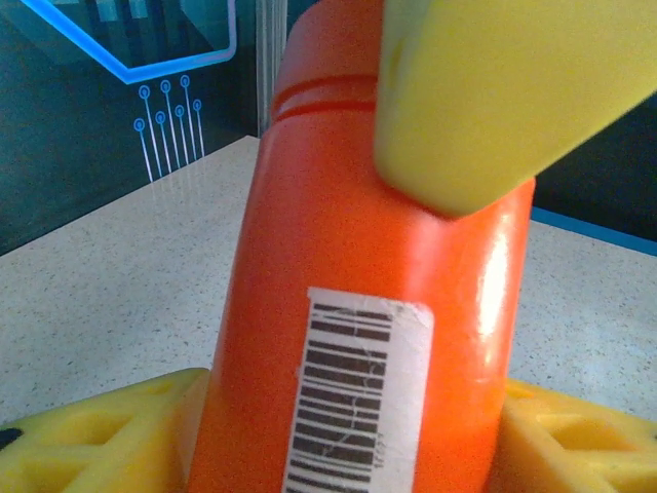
pixel column 553, row 348 rearward offset from pixel column 642, row 27:
0.351m
range pixel column 553, row 348 to pixel column 29, row 357:
0.474m
camera range to pixel column 179, row 449:
0.071m
relative depth pixel column 208, row 113 wrt pixel column 29, row 357:
0.313m
pixel column 204, row 467 depth value:
0.064m
pixel column 579, row 193 z distance from camera:
0.595m
